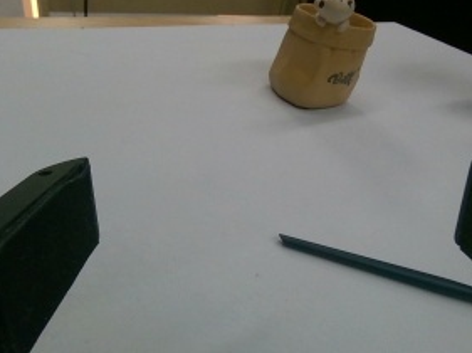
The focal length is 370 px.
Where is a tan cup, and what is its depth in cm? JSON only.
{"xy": [313, 76], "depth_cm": 31.4}
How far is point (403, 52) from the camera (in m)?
0.545
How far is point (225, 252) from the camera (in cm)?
18.8
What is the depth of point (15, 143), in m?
0.224
